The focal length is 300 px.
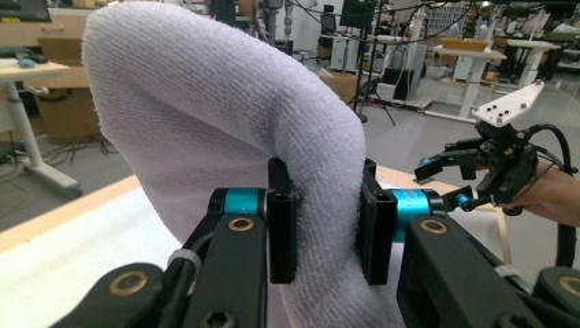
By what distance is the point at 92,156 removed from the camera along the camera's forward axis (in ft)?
6.253

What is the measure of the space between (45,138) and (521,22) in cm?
618.8

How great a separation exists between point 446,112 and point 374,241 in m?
3.601

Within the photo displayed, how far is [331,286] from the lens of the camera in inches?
3.14

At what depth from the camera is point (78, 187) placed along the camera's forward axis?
1518 mm

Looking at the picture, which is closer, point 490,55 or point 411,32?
point 490,55

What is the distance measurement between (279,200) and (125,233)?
375 mm

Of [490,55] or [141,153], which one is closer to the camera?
[141,153]

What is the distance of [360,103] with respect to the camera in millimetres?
3034

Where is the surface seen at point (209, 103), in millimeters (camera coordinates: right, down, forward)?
(-23, -17, 84)

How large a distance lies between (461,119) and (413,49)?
3.213 ft

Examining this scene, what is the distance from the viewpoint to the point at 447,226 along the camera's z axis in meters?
0.070

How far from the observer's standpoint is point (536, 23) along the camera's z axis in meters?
4.493

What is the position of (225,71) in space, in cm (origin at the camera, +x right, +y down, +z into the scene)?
(-1.8, -2.5, 8.1)

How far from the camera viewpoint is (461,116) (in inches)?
123.39

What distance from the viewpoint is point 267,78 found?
82 millimetres

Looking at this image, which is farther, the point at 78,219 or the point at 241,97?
the point at 78,219

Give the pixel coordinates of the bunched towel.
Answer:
[226, 123]
